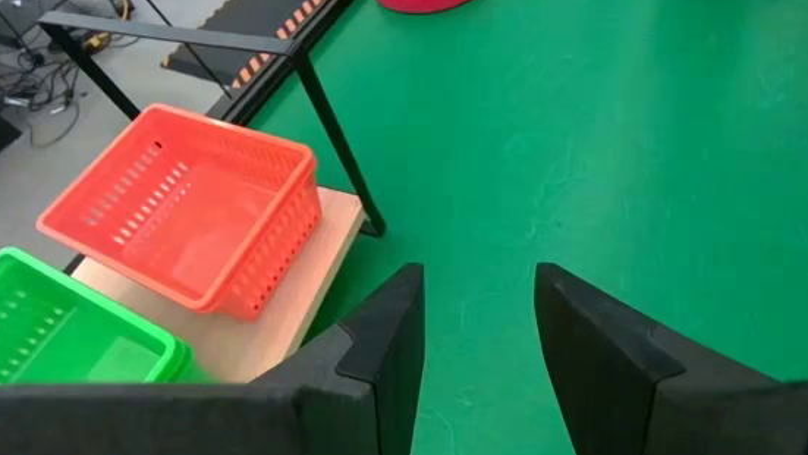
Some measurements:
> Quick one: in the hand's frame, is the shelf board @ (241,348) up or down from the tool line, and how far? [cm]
The up/down offset of the shelf board @ (241,348) from the tool axis, in gripper coordinates, is 12.8 cm down.
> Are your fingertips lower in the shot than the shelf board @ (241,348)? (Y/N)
N.
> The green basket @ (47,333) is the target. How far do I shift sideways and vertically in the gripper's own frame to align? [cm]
It's 26.3 cm to the left and 12.8 cm down.
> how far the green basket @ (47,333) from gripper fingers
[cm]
About 33.4 cm straight-line.
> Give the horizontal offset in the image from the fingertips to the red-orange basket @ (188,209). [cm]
20.0 cm to the left, more or less.
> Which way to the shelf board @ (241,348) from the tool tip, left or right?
From what I can see, left.
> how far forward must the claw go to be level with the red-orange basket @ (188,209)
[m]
About 0.241 m along the axis.
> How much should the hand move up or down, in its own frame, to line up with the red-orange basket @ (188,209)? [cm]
Move 7.1 cm down.
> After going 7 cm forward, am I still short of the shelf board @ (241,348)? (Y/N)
Y
